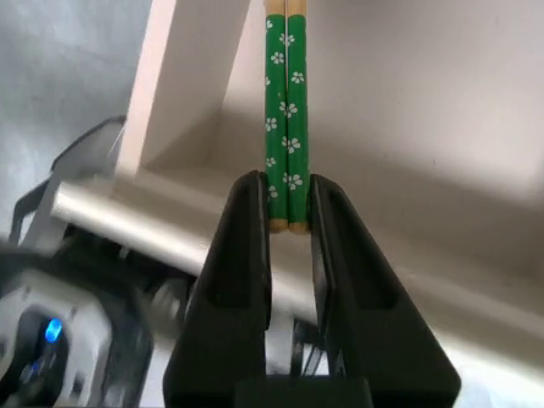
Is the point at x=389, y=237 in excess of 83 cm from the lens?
No
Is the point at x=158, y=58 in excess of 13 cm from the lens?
Yes
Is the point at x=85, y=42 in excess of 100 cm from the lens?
No
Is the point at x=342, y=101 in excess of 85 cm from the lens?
No
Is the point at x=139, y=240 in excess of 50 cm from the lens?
No
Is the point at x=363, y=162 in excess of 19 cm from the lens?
Yes
